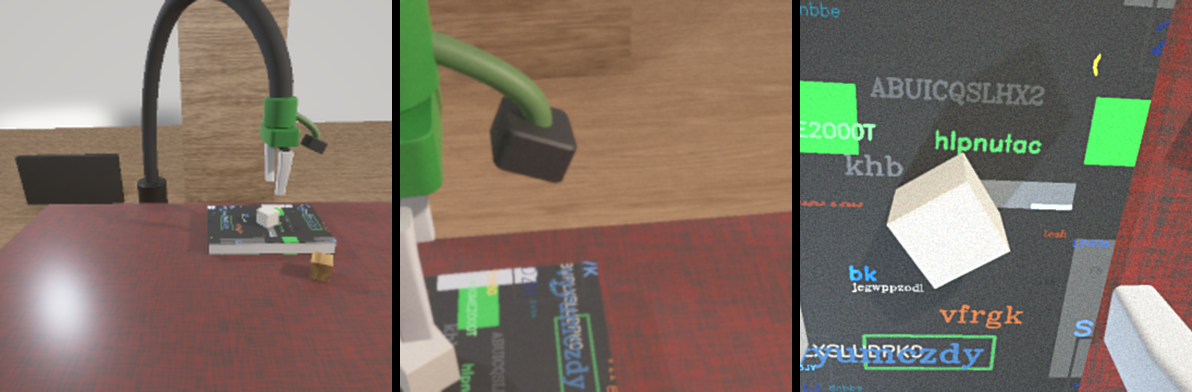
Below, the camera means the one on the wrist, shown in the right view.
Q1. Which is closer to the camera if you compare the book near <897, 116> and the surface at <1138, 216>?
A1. the book near <897, 116>

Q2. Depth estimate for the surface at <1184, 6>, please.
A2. 0.179 m

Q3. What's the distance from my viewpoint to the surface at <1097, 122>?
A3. 0.169 m

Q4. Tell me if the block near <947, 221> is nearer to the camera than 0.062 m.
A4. no

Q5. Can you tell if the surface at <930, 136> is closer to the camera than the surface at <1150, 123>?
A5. yes

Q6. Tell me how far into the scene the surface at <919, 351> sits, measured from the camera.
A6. 0.209 m

